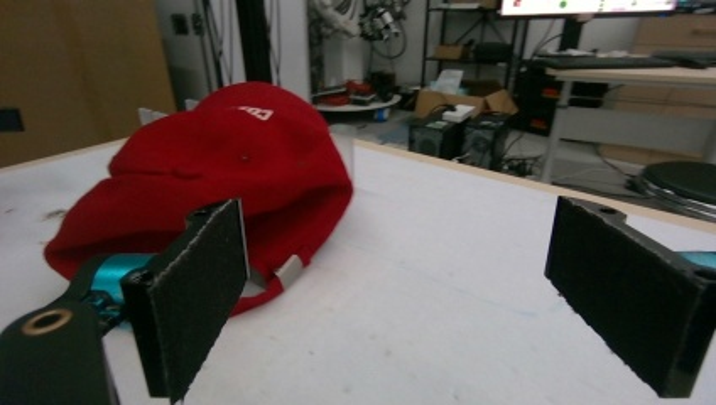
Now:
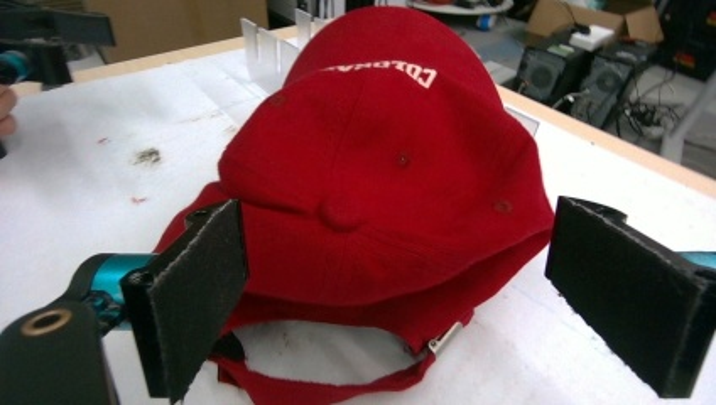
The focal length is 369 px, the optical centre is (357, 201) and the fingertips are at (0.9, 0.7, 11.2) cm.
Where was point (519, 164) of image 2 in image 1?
[316, 147]
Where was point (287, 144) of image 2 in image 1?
[153, 144]
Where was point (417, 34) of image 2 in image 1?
[261, 92]
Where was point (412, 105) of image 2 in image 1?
[250, 127]
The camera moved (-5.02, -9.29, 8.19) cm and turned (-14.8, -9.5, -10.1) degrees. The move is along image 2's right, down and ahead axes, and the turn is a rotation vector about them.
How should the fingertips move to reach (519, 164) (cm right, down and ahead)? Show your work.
In image 1: (316, 147)
Lens distortion: small
Corrected for the turn = (316, 147) rotated by (14.8, 9.5, 10.1) degrees = (396, 43)
Shift in x = 396 − 519 = -123 px
Pixels from centre = 396 − 357 = 39 px
Depth = (focal length × move right − pixels from centre × move ahead) ÷ shift = (369 × (-5.02) − 39 × 8.19) ÷ (-123) = (-1852.38 − 319.41) ÷ (-123) = -2171.79 ÷ (-123) = 17.7 cm
Right of the camera = (x − centre x) × depth ÷ focal length = (519 − 357) × 17.7 ÷ 369 = 7.8 cm
Down from the camera = (y − centre y) × depth ÷ focal length = (164 − 201) × 17.7 ÷ 369 = -1.8 cm
Offset = (right, down, depth) − fingertips = (7.8, -1.8, 17.7) − (0.9, 0.7, 11.2) = (6.9, -2.5, 6.5) cm
Would the fingertips close on that exact spot? no
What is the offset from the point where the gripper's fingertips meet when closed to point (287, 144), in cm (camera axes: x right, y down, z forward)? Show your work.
In image 1: (153, 144)
Lens distortion: small
Corrected for the turn = (153, 144) rotated by (14.8, 9.5, 10.1) degrees = (234, 17)
Shift in y = 17 − 144 = -127 px
Pixels from centre = 17 − 201 = -184 px
Depth = (focal length × move down − pixels from centre × move ahead) ÷ shift = (369 × (-9.29) − (-184) × 8.19) ÷ (-127) = (-3428.01 − (-1506.96)) ÷ (-127) = -1921.05 ÷ (-127) = 15.1 cm
Right of the camera = (x − centre x) × depth ÷ focal length = (287 − 357) × 15.1 ÷ 369 = -2.9 cm
Down from the camera = (y − centre y) × depth ÷ focal length = (144 − 201) × 15.1 ÷ 369 = -2.3 cm
Offset = (right, down, depth) − fingertips = (-2.9, -2.3, 15.1) − (0.9, 0.7, 11.2) = (-3.8, -3.0, 3.9) cm
Would the fingertips close on that exact spot? no
